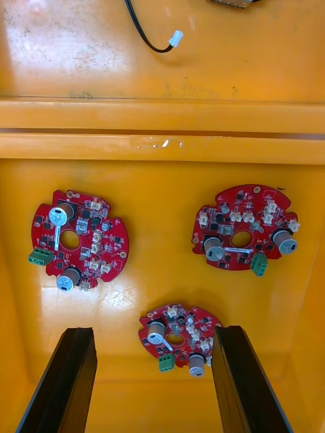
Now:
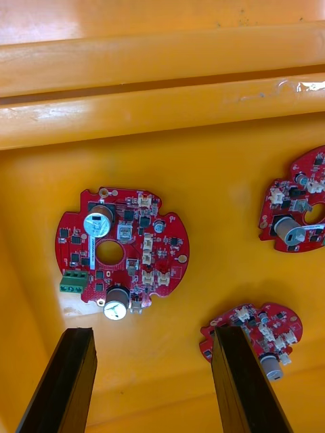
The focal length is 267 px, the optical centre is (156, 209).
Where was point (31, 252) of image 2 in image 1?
[14, 229]
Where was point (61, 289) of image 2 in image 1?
[29, 260]
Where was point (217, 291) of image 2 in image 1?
[156, 289]
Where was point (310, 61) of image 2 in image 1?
[191, 128]
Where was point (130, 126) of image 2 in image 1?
[66, 154]
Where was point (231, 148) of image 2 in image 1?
[172, 176]
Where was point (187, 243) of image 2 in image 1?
[127, 243]
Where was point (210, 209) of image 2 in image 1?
[153, 220]
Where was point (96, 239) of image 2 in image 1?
[61, 227]
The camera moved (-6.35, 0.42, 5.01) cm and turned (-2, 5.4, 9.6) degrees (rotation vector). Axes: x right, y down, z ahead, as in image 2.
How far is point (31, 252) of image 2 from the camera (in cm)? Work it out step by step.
In image 1: (14, 229)
Lens distortion: small
Without the rotation = (14, 229) rotated by (2, -5.4, -9.6) degrees = (-14, 247)
Shift in x = -14 − 31 = -45 px
Pixels from centre = -14 − 156 = -170 px
Depth = (focal length × move right − pixels from centre × move ahead) / shift = (267 × (-6.35) − (-170) × 5.01) / (-45) = (-1695.45 − (-851.7)) / (-45) = -843.75 / (-45) = 18.8 cm
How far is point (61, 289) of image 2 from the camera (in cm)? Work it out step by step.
In image 1: (29, 260)
Lens distortion: small
Without the rotation = (29, 260) rotated by (2, -5.4, -9.6) degrees = (8, 276)
Shift in x = 8 − 61 = -53 px
Pixels from centre = 8 − 156 = -148 px
Depth = (focal length × move right − pixels from centre × move ahead) / shift = (267 × (-6.35) − (-148) × 5.01) / (-53) = (-1695.45 − (-741.48)) / (-53) = -953.97 / (-53) = 18.0 cm
